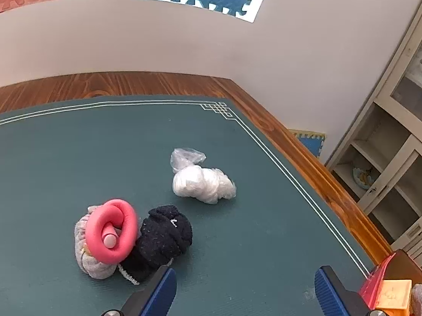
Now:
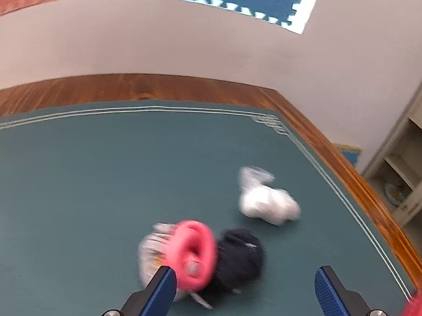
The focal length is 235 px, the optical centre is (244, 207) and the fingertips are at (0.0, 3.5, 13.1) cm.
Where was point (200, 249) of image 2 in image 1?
[121, 225]
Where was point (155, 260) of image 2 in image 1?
[84, 238]
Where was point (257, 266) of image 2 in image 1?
[180, 241]
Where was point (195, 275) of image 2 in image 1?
[113, 248]
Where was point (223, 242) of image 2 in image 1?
[148, 219]
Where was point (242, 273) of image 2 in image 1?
[163, 247]
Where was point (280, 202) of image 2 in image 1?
[212, 180]
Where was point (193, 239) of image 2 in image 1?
[112, 215]
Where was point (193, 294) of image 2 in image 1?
[120, 269]
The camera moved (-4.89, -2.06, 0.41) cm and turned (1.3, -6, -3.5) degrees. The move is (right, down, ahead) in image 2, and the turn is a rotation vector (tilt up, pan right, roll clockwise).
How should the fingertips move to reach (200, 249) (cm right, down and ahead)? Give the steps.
In image 1: (121, 225)
Lens distortion: too large to triangulate
Depth by eye: about 18.5 cm
Right of the camera = (x - centre x) * depth / focal length = (200 - 244) * 18.5 / 235 = -3.5 cm
Down from the camera = (y - centre y) * depth / focal length = (249 - 207) * 18.5 / 235 = 3.3 cm
From the fingertips = (right, down, depth) - fingertips = (-3.5, 3.3, 18.5) - (0.0, 3.5, 13.1) = (-3.5, -0.2, 5.4) cm
Is that point where the fingertips would close? no
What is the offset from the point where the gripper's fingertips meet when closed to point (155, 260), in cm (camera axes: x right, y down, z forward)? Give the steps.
In image 1: (84, 238)
Lens distortion: too large to triangulate
Depth by eye: about 18.0 cm
Right of the camera: about -7.3 cm
Down from the camera: about 4.4 cm
From the fingertips = (right, down, depth) - fingertips = (-7.3, 4.4, 18.0) - (0.0, 3.5, 13.1) = (-7.3, 0.9, 4.9) cm
Is that point where the fingertips would close? no
